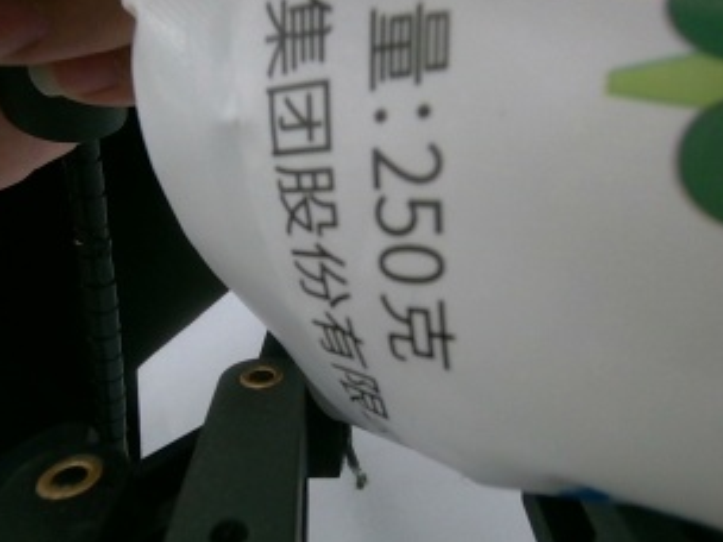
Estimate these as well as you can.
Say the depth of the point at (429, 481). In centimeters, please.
20.1cm
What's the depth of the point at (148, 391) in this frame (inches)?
14.9in
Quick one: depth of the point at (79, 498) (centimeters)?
6.1cm
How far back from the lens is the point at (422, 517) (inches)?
7.6in
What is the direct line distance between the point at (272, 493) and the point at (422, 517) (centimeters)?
15.1cm
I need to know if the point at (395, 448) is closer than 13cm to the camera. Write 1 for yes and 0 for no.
0
